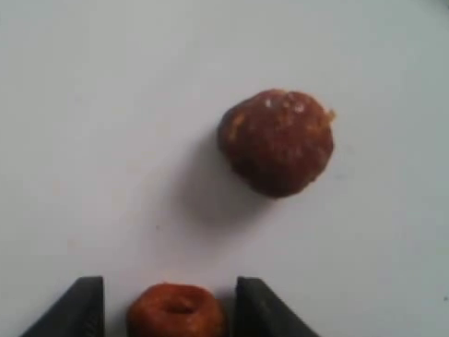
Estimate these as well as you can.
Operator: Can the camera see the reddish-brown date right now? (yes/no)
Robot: yes
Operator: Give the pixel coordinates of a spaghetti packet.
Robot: I'd need a view that shows the spaghetti packet, and this one doesn't.
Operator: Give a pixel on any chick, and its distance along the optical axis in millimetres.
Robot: I don't see the chick anywhere in the frame.
